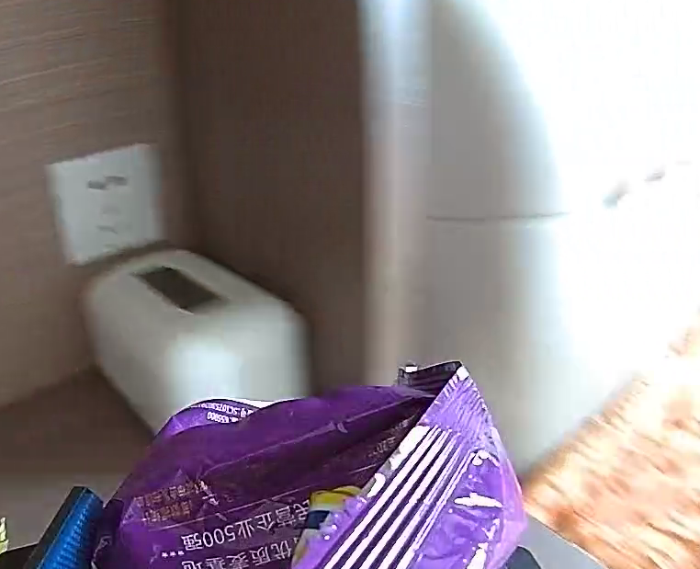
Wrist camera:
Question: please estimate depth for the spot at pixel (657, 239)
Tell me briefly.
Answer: Roughly 30.6 in.

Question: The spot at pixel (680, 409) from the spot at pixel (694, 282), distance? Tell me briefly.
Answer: About 10.0 in, straight-line.

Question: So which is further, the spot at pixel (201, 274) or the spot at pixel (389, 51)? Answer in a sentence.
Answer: It would be the spot at pixel (201, 274).

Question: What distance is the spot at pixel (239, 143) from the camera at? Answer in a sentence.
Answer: I'd say 14.9 in.

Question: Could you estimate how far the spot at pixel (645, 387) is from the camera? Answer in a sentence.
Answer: It's 30.4 in away.

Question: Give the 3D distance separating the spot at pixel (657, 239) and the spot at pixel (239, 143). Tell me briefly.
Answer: roughly 26.7 in

